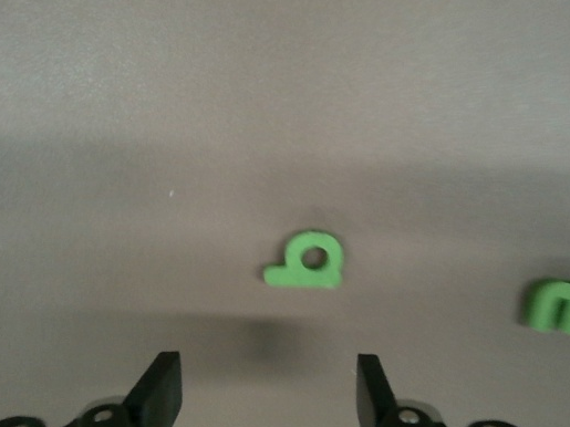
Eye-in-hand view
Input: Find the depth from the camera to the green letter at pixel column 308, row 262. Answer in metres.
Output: 0.183 m from the camera.
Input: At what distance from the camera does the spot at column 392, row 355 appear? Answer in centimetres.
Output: Looks like 19.3 cm.
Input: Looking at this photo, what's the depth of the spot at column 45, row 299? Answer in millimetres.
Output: It's about 184 mm away.
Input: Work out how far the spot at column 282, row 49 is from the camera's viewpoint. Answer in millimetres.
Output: I'd estimate 170 mm.
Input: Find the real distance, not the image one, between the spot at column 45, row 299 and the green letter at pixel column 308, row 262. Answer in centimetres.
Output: Just about 11.4 cm.
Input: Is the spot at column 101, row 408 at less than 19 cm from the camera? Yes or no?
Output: yes
